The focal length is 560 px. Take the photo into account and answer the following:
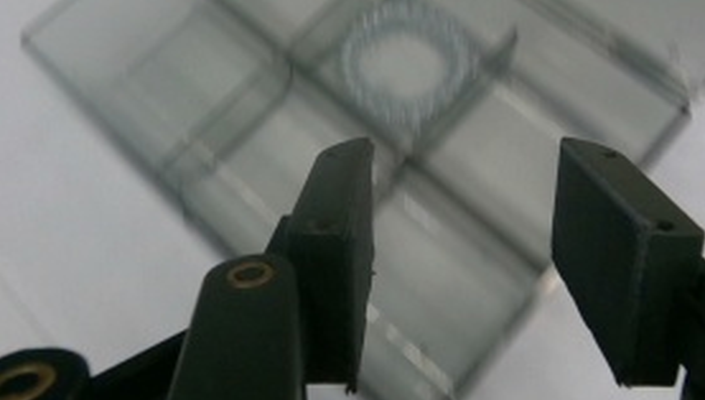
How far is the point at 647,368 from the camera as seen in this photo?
0.07m

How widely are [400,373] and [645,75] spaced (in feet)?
0.47

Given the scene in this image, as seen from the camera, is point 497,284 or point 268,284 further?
point 497,284

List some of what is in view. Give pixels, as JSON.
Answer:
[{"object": "ring", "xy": [408, 67]}]

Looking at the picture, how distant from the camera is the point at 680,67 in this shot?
7.88 inches

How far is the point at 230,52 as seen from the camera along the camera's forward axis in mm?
232

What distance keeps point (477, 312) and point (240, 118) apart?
0.380 feet

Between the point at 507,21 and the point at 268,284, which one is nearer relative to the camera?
the point at 268,284

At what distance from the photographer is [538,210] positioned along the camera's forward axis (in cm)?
19.6

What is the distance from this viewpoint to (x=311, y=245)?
0.07 metres

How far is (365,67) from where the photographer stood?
219mm

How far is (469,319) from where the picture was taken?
0.19 metres

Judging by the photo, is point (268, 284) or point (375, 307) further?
point (375, 307)

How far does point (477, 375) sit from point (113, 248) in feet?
0.46

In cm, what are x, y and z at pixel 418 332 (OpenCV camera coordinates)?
(2.3, 4.5, 19.2)

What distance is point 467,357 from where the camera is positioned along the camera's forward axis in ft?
0.61

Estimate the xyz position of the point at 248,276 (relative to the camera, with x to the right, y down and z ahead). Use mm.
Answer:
(-13, 9, 72)

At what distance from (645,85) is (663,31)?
0.085 feet
